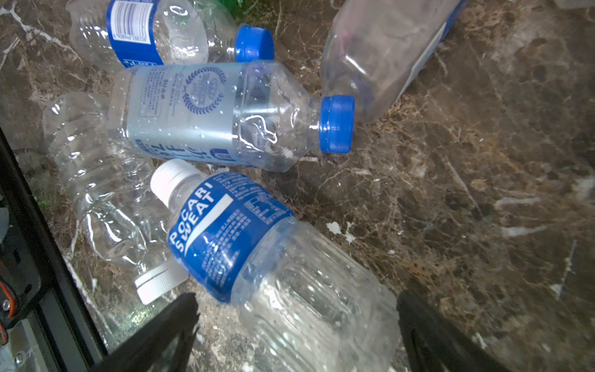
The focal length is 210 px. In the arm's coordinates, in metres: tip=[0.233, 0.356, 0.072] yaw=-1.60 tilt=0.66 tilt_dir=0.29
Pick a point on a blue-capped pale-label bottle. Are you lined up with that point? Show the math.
Blue-capped pale-label bottle: at (209, 112)
Where the gripper would land if it went straight down: (294, 302)
Offset right in the picture ≈ -0.048 m
Offset up in the picture ≈ 0.091 m
Picture right, in the arm's axes = (cos(yaw), sin(yaw)) = (cos(-1.60), sin(-1.60)) = (-0.029, -1.000)
Picture up, in the arm's axes = (-sin(yaw), cos(yaw)) = (1.000, -0.029)
Move = offset right × picture right + offset up × picture up = -0.048 × (-0.029, -1.000) + 0.091 × (1.000, -0.029) = (0.092, 0.045) m
Goal = tip + move = (0.233, 0.356) + (0.092, 0.045) = (0.325, 0.401) m
Length of the move = √(0.092² + 0.045²) = 0.102 m
Lined up (within 0.02 m)? 0.102 ≥ 0.02, so no
